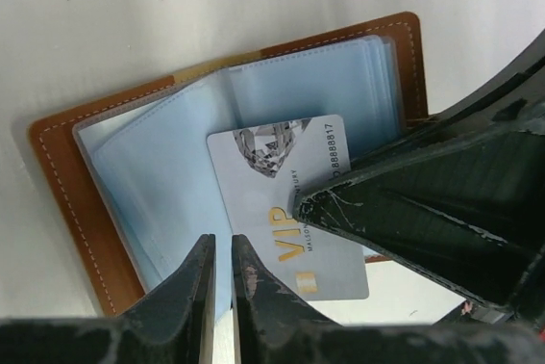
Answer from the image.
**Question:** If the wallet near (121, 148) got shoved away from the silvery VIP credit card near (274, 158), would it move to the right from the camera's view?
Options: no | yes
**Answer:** no

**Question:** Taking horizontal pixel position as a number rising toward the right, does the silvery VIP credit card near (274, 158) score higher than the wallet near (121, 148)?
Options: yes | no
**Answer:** yes

